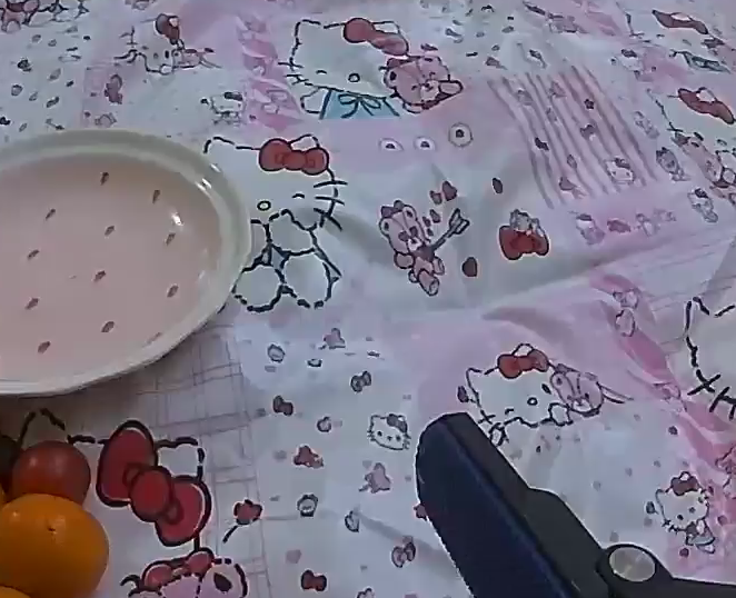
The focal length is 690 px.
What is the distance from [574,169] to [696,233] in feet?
0.280

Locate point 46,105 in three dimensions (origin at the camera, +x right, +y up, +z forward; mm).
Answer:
(-202, 125, 392)

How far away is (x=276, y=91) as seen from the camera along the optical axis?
0.441m

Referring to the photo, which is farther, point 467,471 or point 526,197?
point 526,197

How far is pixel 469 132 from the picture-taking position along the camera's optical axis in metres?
0.407

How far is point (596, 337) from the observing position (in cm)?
32.6

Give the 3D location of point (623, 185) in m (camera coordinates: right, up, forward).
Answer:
(0.157, 0.061, 0.390)

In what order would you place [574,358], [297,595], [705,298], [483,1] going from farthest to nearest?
[483,1] > [705,298] > [574,358] > [297,595]

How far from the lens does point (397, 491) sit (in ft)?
0.828

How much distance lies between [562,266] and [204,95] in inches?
9.93

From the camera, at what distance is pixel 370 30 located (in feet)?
1.610

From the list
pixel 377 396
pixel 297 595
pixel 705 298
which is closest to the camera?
pixel 297 595

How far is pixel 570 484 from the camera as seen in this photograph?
0.263 meters

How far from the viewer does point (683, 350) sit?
1.060 feet

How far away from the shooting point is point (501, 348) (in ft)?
1.058

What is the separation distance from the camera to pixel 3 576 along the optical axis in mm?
195

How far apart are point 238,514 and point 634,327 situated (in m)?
0.212

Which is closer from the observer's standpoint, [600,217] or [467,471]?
[467,471]

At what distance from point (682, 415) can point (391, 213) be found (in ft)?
0.594

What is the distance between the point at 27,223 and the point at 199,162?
0.341ft

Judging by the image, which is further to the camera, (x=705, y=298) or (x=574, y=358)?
(x=705, y=298)

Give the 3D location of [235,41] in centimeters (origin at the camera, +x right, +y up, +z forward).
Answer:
(-9.4, 19.4, 48.6)

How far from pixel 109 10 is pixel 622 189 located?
1.339 ft
